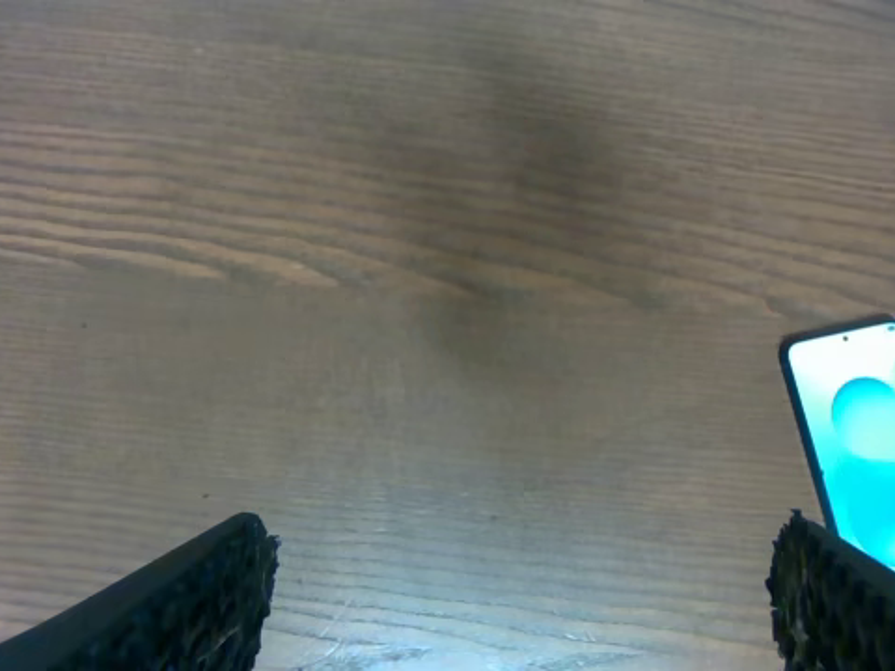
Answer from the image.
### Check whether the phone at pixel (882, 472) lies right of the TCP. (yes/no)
yes

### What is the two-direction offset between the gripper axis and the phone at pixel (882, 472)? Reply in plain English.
The in-plane displacement from the gripper axis to the phone at pixel (882, 472) amounts to 19.0 centimeters to the right and 13.5 centimeters down.

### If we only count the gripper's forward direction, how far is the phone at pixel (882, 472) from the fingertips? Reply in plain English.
Measured along the approach axis, the fingertips are short of the phone at pixel (882, 472) by 18.7 centimeters.

